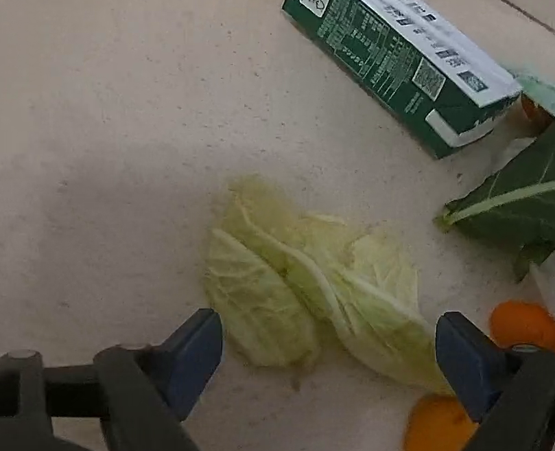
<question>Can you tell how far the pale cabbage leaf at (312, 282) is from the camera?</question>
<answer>0.171 m</answer>
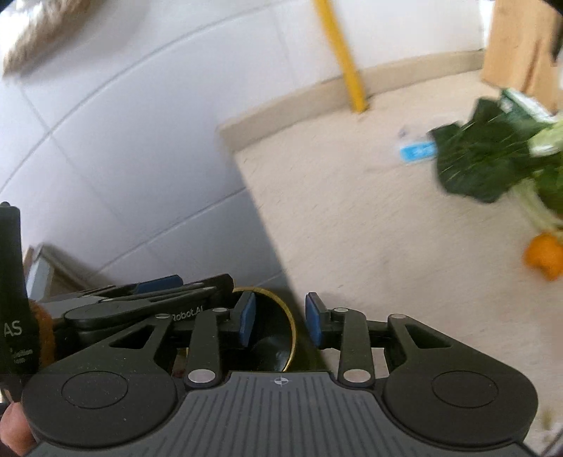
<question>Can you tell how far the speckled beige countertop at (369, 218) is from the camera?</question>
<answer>0.201 m</answer>
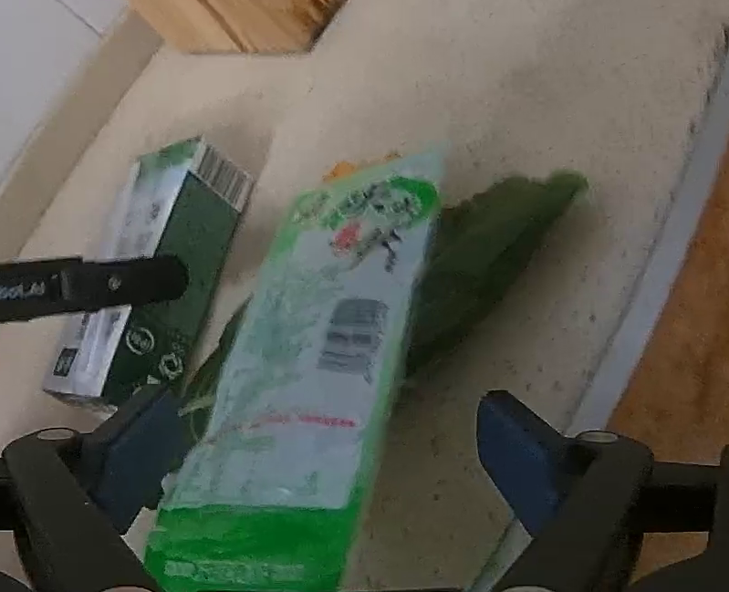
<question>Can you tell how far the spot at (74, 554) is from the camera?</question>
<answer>0.064 m</answer>
